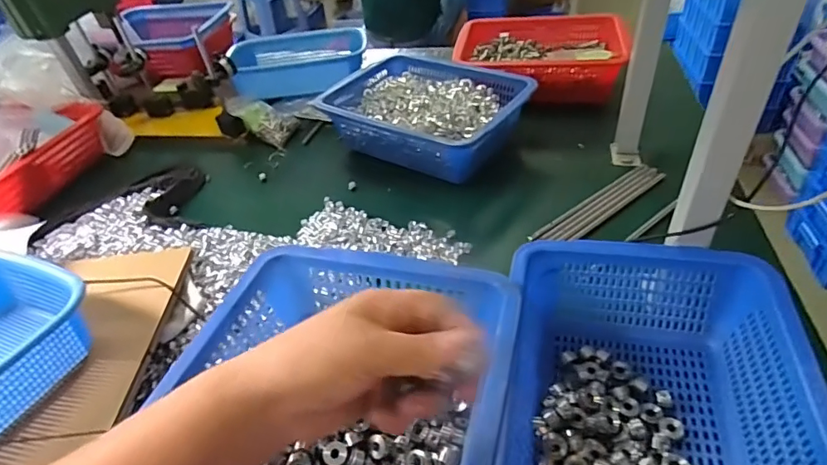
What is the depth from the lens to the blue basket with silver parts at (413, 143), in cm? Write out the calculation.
Edges: (314, 98), (507, 139)
Actual span across the view ~ 33.6 cm
Apparent span = sqrt((507 - 314)**2 + (139 - 98)**2) = 197 px
Focal length ~ 500 px
Depth = focal length * actual span / apparent span = 500 * 33.6 / 197 = 85.3 cm
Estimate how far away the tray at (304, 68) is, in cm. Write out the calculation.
Edges: (229, 60), (366, 43)
Actual span across the view ~ 27.8 cm
Apparent span = sqrt((366 - 229)**2 + (60 - 43)**2) = 138 px
Depth = focal length * actual span / apparent span = 500 * 27.8 / 138 = 100.7 cm
